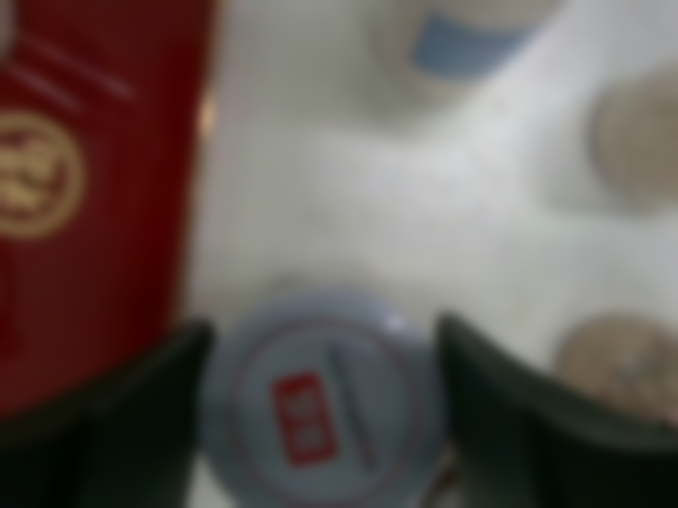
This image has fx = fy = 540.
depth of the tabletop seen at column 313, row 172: 24.4 cm
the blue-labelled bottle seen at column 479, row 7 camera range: 13.8 cm
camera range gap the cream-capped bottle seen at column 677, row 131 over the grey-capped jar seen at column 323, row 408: 6.1 cm
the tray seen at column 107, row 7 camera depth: 24.0 cm
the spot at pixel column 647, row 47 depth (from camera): 23.9 cm
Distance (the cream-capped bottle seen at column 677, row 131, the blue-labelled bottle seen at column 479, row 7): 9.7 cm
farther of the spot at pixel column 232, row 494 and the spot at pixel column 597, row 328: the spot at pixel column 597, row 328
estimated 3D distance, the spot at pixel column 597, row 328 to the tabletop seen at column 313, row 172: 14.7 cm
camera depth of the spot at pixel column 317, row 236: 24.6 cm
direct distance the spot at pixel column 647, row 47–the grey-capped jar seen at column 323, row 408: 22.2 cm
